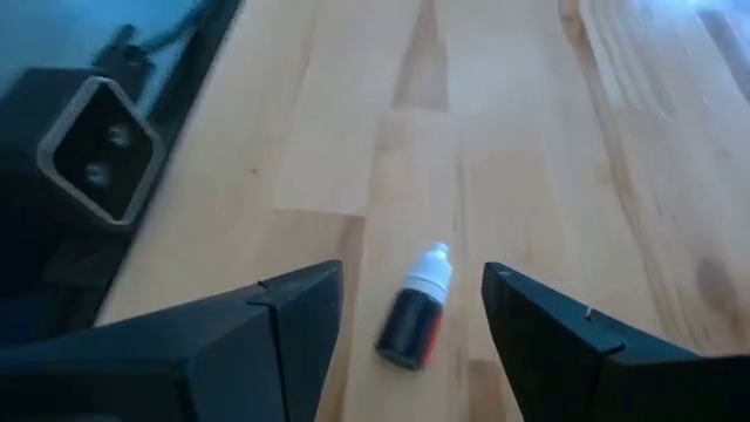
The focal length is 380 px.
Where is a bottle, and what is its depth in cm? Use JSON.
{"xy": [404, 344], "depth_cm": 13.3}
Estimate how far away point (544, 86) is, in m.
0.22
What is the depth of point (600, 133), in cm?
20.2
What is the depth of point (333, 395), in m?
0.13
